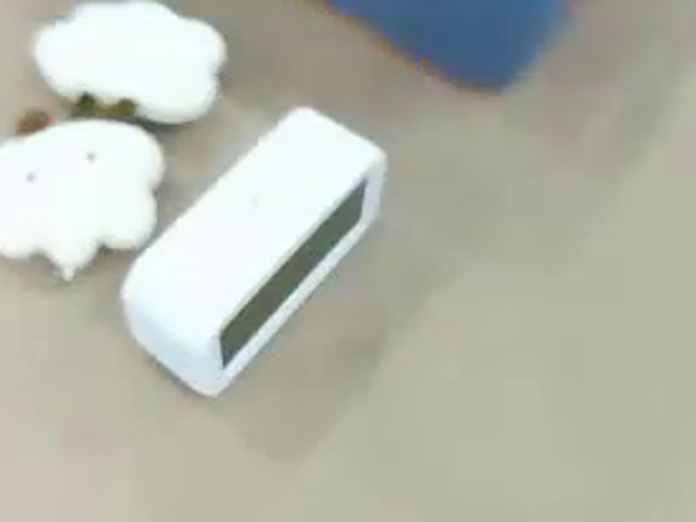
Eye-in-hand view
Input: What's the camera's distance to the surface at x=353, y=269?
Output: approximately 47.4 centimeters
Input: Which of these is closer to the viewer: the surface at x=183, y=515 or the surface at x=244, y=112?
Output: the surface at x=183, y=515
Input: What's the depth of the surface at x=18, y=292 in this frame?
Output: approximately 44.8 centimeters
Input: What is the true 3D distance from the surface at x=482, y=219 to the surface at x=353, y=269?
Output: approximately 8.0 centimeters
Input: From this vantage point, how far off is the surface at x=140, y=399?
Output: approximately 42.7 centimeters
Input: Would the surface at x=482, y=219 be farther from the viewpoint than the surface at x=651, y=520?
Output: yes
